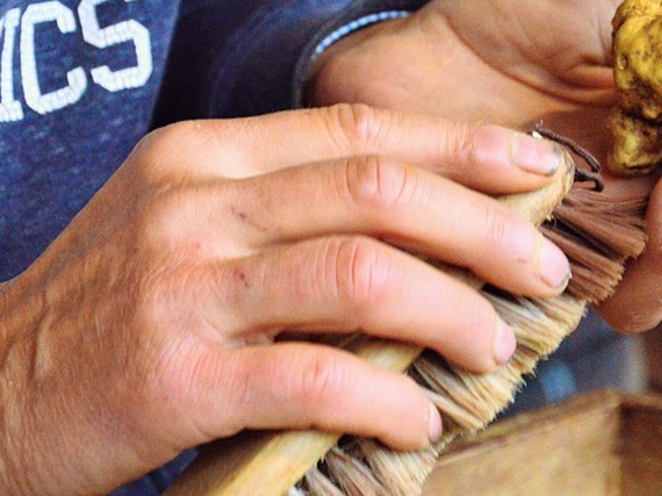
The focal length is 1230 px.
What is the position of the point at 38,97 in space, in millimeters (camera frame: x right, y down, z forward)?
(-257, -133, 1121)

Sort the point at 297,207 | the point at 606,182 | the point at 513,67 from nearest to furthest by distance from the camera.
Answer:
the point at 297,207, the point at 606,182, the point at 513,67

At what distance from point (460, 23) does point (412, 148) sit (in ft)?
1.34

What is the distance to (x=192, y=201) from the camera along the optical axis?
0.72 m

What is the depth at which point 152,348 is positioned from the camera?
0.70 metres

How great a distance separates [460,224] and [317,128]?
11 centimetres

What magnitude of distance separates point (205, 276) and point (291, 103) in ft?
1.52

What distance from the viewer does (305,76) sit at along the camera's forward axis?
1147 millimetres

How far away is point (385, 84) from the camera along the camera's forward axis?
3.74 ft

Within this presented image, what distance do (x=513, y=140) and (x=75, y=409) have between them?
0.31m

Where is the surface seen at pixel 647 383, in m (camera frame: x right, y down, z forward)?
(0.68, 0.29, 2.60)

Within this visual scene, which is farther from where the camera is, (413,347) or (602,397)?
(602,397)

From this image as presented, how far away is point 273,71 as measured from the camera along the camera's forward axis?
118 centimetres

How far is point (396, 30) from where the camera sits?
117 cm

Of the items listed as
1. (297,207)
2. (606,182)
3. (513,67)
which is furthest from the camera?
(513,67)

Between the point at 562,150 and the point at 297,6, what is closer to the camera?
the point at 562,150

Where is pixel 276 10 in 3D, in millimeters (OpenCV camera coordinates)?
(-53, -238, 1250)

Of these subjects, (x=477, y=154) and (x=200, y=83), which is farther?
(x=200, y=83)

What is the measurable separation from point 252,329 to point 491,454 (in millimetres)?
527

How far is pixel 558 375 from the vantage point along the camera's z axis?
6.21 feet

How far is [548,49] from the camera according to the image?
107cm

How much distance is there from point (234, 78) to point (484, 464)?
1.48 feet

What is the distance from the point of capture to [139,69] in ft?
3.85
